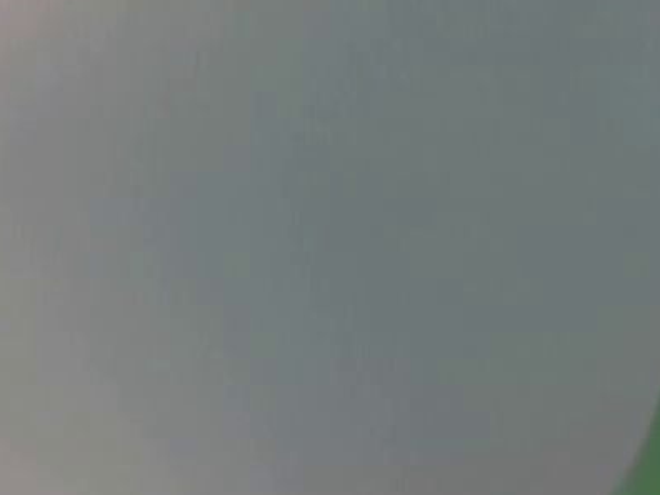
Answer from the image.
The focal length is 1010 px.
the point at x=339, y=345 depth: 0.290 metres
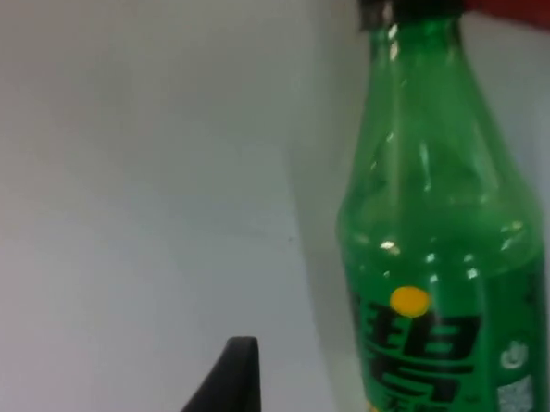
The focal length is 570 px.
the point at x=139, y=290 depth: 0.207 metres
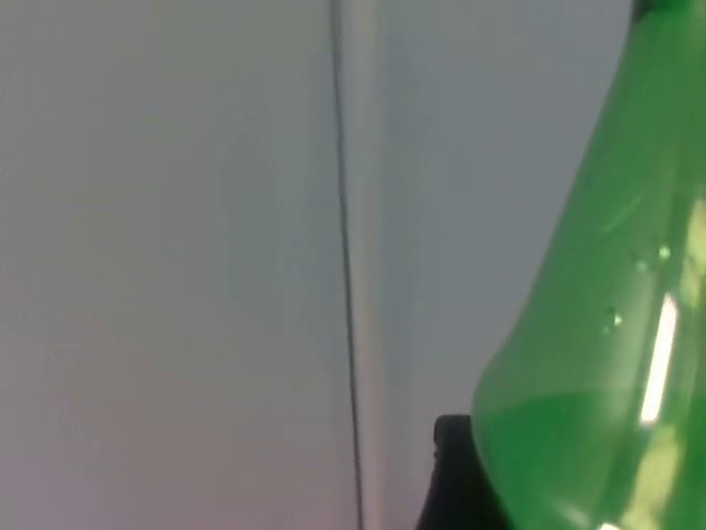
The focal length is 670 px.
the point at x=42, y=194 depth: 0.255 metres
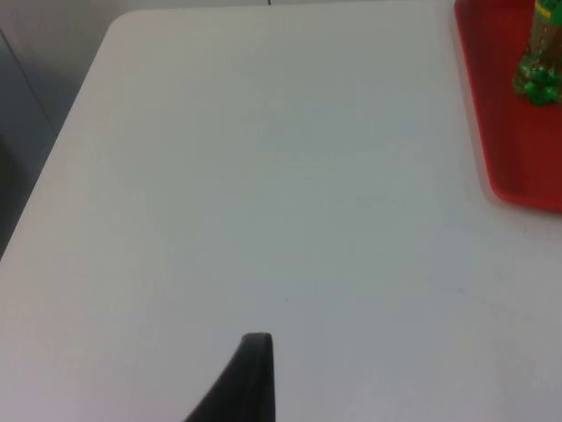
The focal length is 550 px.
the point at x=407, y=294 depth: 0.444 metres
